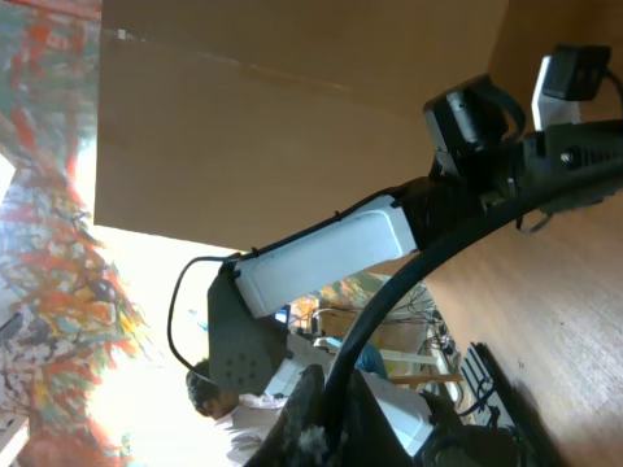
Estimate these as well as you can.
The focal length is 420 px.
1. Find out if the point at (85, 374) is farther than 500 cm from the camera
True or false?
False
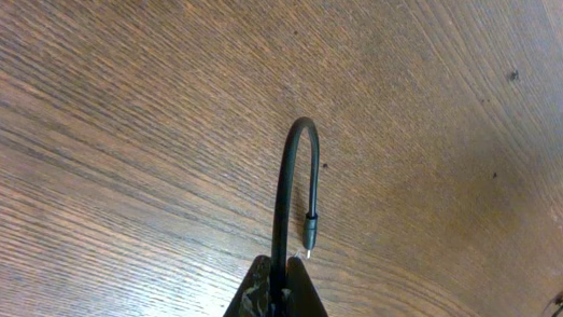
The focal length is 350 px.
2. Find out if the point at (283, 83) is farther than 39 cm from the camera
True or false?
False
